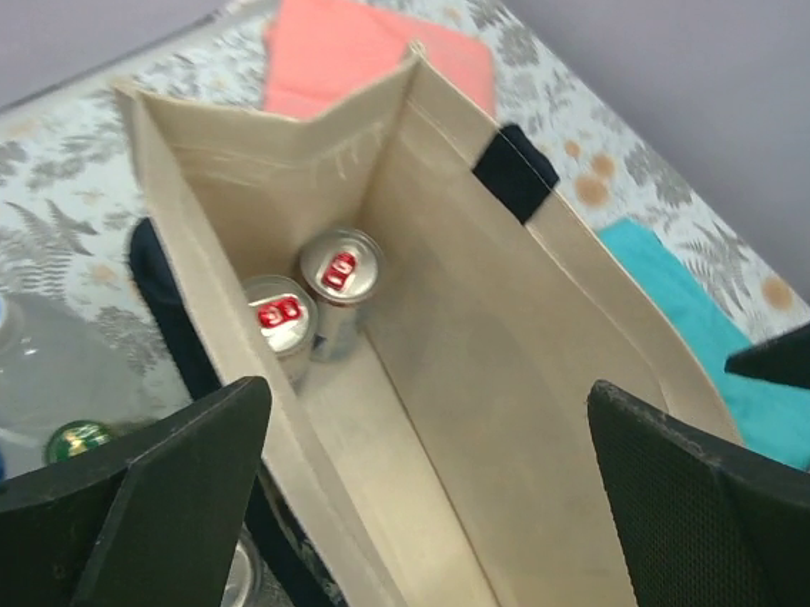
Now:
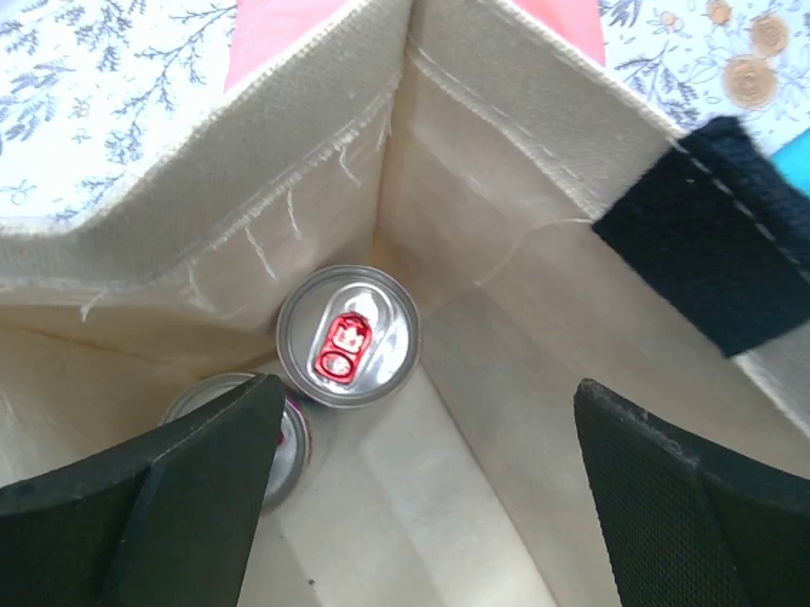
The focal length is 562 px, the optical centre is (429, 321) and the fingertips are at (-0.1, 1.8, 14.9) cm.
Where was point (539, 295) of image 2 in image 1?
[449, 220]
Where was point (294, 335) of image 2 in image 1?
[310, 262]
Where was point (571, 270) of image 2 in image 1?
[462, 198]
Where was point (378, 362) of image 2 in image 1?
[357, 282]
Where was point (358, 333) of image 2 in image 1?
[348, 264]
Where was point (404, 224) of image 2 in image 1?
[380, 203]
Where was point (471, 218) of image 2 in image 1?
[419, 185]
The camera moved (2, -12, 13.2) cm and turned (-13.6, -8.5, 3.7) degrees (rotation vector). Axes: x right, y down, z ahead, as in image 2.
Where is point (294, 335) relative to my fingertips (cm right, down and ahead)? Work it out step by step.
Match in image 1: (310, 262)
Lens distortion: small
With the camera's turn undone = (310, 262) rotated by (13.6, 8.5, -3.7) degrees = (383, 129)
Shift in y = 129 − 335 = -206 px
Pixels from centre = 129 − 321 = -192 px
Depth = (focal length × move down − pixels from centre × move ahead) ÷ shift = (562 × (-12) − (-192) × 13.2) ÷ (-206) = (-6744 − (-2534.4)) ÷ (-206) = -4209.6 ÷ (-206) = 20.4 cm
Right of the camera = (x − centre x) × depth ÷ focal length = (294 − 429) × 20.4 ÷ 562 = -4.9 cm
Down from the camera = (y − centre y) × depth ÷ focal length = (335 − 321) × 20.4 ÷ 562 = 0.5 cm
From the fingertips = (right, down, depth) − fingertips = (-4.9, 0.5, 20.4) − (-0.1, 1.8, 14.9) = (-4.8, -1.3, 5.5) cm
Would closing now pinch that exact spot? no
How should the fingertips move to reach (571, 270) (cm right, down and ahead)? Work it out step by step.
Match in image 1: (462, 198)
Lens distortion: small
With the camera's turn undone = (462, 198) rotated by (13.6, 8.5, -3.7) degrees = (540, 38)
Shift in y = 38 − 270 = -232 px
Pixels from centre = 38 − 321 = -283 px
Depth = (focal length × move down − pixels from centre × move ahead) ÷ shift = (562 × (-12) − (-283) × 13.2) ÷ (-232) = (-6744 − (-3735.6)) ÷ (-232) = -3008.4 ÷ (-232) = 13.0 cm
Right of the camera = (x − centre x) × depth ÷ focal length = (571 − 429) × 13.0 ÷ 562 = 3.3 cm
Down from the camera = (y − centre y) × depth ÷ focal length = (270 − 321) × 13.0 ÷ 562 = -1.2 cm
From the fingertips = (right, down, depth) − fingertips = (3.3, -1.2, 13.0) − (-0.1, 1.8, 14.9) = (3.4, -3.0, -1.9) cm
Would closing now pinch that exact spot? no
